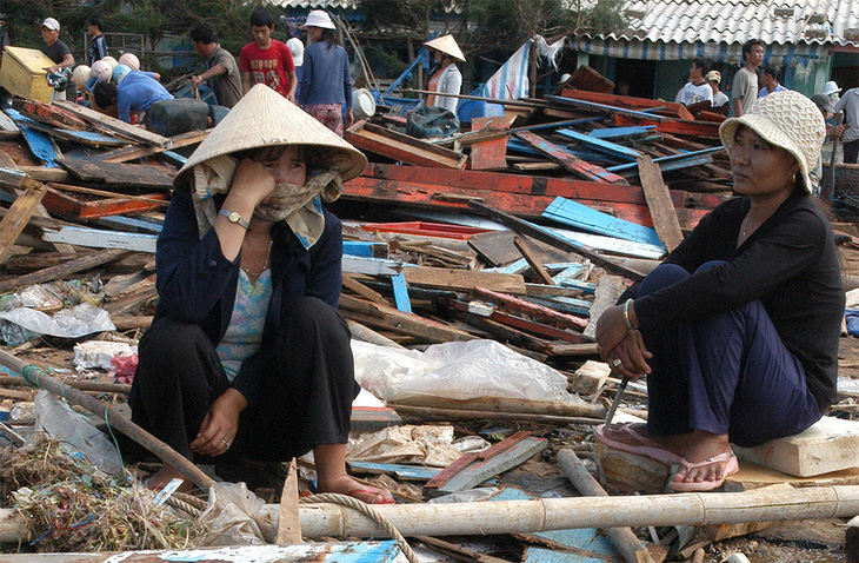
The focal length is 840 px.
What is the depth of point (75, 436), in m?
2.81
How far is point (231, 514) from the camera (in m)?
2.16
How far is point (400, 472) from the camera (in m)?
3.12
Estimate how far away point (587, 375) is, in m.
4.05
